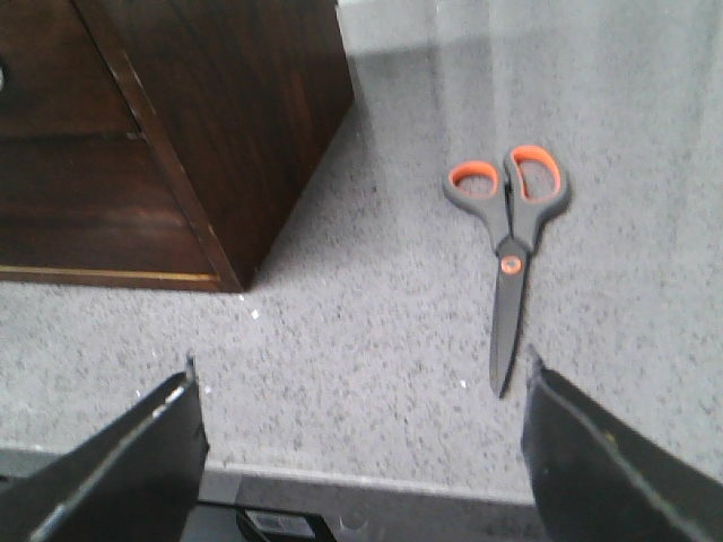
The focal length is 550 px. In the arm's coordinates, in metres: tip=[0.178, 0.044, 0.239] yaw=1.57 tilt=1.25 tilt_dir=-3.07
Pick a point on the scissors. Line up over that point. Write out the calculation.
Scissors: at (513, 215)
Going straight down, the gripper lands: below the image
Error right in the image ≈ 0.070 m
Error up in the image ≈ 0.206 m
Image right, in the arm's axes = (cos(yaw), sin(yaw)) = (cos(1.57), sin(1.57)) = (0.001, 1.000)
Image up, in the arm's axes = (-sin(yaw), cos(yaw)) = (-1.000, 0.001)
Move = error right × image right + error up × image up = 0.070 × (0.001, 1.000) + 0.206 × (-1.000, 0.001) = (-0.206, 0.070) m
New position = tip + move = (0.178, 0.044) + (-0.206, 0.070) = (-0.028, 0.114) m
Distance to move = √((-0.206)² + 0.070²) = 0.218 m
Lined up to begin with (within 0.02 m)? 0.218 ≥ 0.02, so no
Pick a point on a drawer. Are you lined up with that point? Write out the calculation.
Drawer: at (88, 203)
Going straight down, the gripper lands: below the image
Error right in the image ≈ -0.169 m
Error up in the image ≈ 0.198 m
Image right, in the arm's axes = (cos(yaw), sin(yaw)) = (cos(1.57), sin(1.57)) = (0.001, 1.000)
Image up, in the arm's axes = (-sin(yaw), cos(yaw)) = (-1.000, 0.001)
Move = error right × image right + error up × image up = -0.169 × (0.001, 1.000) + 0.198 × (-1.000, 0.001) = (-0.198, -0.169) m
New position = tip + move = (0.178, 0.044) + (-0.198, -0.169) = (-0.020, -0.125) m
Distance to move = √((-0.198)² + (-0.169)²) = 0.260 m
Lined up (within 0.02 m)? 0.260 ≥ 0.02, so no
